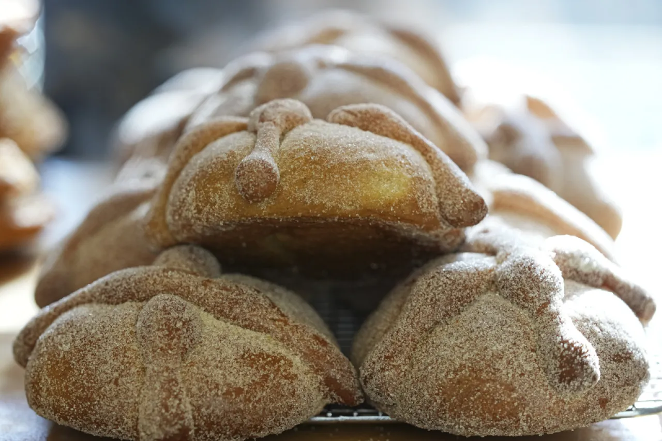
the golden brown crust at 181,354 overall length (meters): 0.115
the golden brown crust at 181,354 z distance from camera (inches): 13.1
